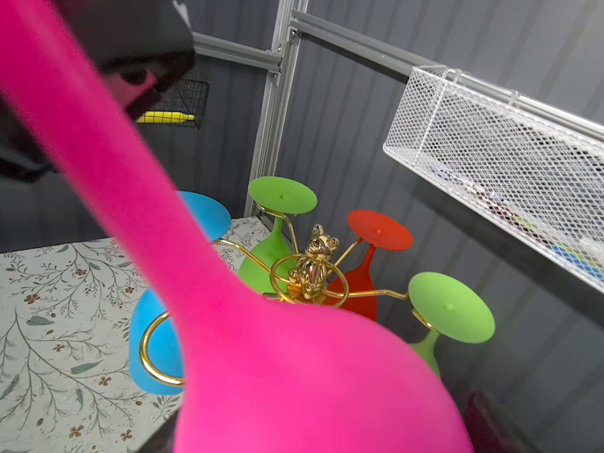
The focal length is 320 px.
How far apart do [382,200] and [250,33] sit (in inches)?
17.55

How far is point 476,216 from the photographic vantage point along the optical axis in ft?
1.51

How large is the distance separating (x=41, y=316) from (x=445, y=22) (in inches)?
29.18

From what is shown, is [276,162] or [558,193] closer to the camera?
[558,193]

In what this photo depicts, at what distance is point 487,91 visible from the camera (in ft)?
1.32

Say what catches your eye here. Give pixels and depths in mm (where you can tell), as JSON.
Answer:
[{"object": "pink wine glass", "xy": [323, 417]}, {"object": "blue glass", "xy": [166, 329]}, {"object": "red glass", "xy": [379, 238]}, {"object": "wine glass rack", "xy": [311, 265]}, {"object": "table", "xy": [5, 324], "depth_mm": 511}]

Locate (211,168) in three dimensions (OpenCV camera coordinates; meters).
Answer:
(-0.218, -0.135, 0.822)

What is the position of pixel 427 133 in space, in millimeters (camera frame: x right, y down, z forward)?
(155, -107, 372)

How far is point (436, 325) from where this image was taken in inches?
9.23

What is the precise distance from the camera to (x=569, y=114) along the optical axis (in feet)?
1.11

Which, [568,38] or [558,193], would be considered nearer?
[558,193]

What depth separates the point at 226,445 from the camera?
0.05m

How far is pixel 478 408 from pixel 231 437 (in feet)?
0.18

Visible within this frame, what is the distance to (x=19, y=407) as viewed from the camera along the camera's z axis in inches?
16.81

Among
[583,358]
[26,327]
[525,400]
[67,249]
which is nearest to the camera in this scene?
[583,358]

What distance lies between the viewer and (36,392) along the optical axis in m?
0.44

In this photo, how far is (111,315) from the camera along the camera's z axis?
55.7cm

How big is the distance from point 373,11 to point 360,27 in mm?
36
